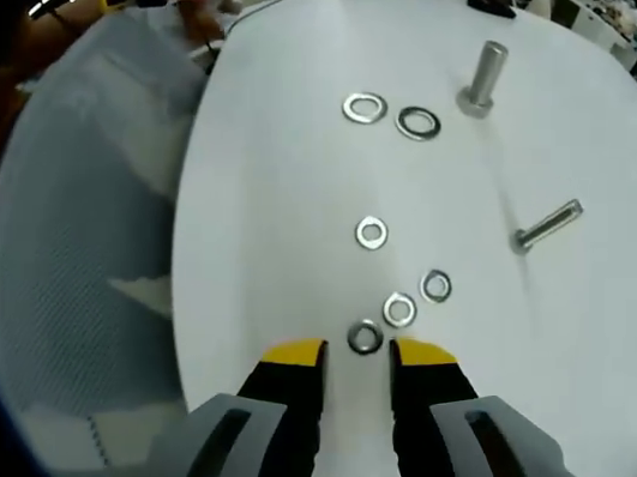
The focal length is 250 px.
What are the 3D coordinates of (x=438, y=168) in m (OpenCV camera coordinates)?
(0.079, -0.046, 0.151)

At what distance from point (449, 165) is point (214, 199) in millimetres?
166

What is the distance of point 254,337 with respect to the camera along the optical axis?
13.7 centimetres

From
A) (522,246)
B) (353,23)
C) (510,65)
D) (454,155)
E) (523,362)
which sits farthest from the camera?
(353,23)

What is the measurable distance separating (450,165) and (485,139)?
4.5 centimetres

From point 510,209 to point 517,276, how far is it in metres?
0.046

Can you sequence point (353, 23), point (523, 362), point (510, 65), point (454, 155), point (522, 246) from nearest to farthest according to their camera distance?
1. point (523, 362)
2. point (522, 246)
3. point (454, 155)
4. point (510, 65)
5. point (353, 23)

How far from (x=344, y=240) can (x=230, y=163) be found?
10.6 centimetres

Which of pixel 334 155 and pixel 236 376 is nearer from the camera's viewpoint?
pixel 236 376

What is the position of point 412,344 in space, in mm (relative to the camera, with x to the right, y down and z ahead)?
(40, 48, 100)

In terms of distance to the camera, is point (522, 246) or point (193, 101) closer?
point (522, 246)

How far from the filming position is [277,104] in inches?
7.59

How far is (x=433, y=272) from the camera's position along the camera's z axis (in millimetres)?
131

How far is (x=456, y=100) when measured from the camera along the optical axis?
167 millimetres

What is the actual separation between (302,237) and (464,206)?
0.337ft

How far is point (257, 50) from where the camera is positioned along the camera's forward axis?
0.236 metres

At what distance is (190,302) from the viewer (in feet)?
0.494

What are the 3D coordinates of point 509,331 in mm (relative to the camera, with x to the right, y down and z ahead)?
(110, 57, 111)

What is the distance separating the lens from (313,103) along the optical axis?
18.6 centimetres

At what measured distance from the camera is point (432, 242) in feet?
0.448

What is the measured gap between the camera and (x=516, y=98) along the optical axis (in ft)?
0.528

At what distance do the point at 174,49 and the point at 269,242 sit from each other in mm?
275

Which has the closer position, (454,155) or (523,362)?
(523,362)
